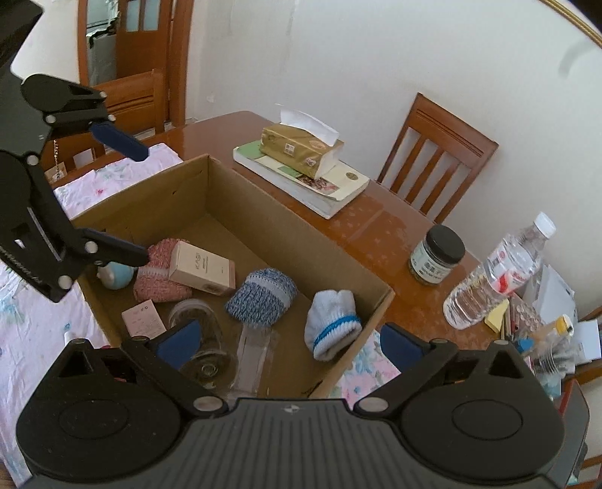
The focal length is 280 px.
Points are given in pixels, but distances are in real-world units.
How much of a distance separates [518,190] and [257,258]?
1.08m

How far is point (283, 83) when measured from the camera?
4.286ft

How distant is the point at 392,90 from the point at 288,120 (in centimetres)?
79.3

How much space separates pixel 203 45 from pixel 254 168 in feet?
5.67

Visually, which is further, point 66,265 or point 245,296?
point 245,296

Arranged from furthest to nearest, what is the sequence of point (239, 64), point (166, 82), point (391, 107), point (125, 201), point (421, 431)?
1. point (166, 82)
2. point (239, 64)
3. point (391, 107)
4. point (125, 201)
5. point (421, 431)

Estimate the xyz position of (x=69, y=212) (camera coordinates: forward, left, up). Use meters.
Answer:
(0.353, 0.369, 0.076)

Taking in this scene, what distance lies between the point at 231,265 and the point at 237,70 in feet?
5.38

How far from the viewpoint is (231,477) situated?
0.116 feet

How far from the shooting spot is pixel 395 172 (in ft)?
3.76

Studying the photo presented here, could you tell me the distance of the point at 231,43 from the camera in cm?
134.2

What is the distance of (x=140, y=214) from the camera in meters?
0.31

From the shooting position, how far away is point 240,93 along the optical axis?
1.53 m

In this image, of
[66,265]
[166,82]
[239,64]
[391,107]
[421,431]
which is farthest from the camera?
[166,82]

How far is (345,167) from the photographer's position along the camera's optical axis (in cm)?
55.1

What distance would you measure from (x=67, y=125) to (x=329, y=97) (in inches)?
51.81

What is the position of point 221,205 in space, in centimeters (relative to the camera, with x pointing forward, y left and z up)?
(37.8, 9.7, 7.3)

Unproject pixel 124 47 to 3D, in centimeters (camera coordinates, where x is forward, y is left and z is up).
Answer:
(153.5, 141.1, 178.5)

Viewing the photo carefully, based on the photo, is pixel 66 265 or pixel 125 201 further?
pixel 125 201

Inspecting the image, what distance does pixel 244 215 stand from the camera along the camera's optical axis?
1.157ft

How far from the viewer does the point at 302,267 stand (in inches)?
12.93

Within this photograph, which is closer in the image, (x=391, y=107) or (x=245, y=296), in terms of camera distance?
(x=245, y=296)

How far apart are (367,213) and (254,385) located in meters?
0.38
